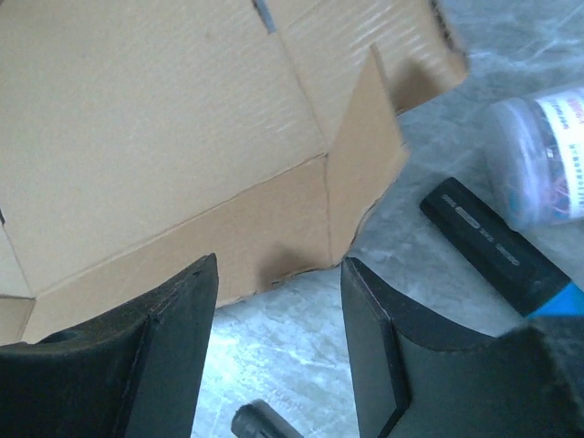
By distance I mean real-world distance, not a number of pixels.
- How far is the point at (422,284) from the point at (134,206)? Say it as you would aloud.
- Eighteen centimetres.
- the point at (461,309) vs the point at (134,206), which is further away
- The point at (134,206).
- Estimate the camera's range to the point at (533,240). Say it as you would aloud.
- Twenty centimetres.
